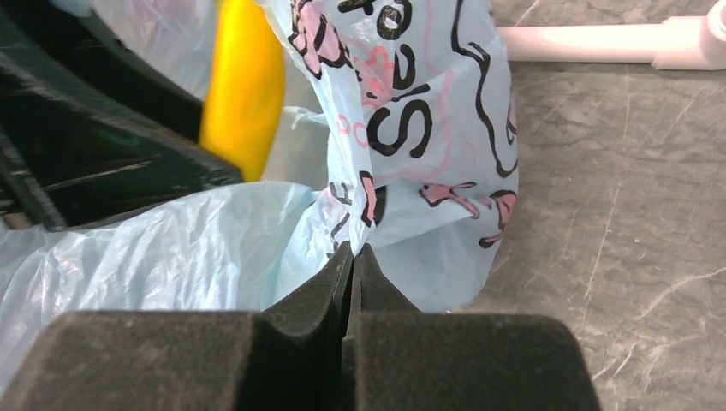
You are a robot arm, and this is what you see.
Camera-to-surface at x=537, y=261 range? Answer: 287 mm.
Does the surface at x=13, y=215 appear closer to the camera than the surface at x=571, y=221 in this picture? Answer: Yes.
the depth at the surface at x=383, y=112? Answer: 152 mm.
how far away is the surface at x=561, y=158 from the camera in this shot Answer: 289 mm.
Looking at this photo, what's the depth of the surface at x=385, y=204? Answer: 153 mm.
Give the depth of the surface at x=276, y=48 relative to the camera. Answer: 179 mm.
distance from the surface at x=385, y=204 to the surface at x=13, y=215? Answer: 157 mm.
